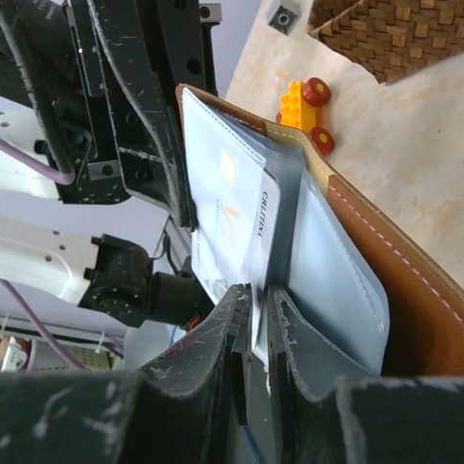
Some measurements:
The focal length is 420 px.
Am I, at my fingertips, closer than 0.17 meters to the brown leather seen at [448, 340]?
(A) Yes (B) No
A
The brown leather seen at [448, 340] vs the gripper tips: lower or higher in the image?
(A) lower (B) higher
A
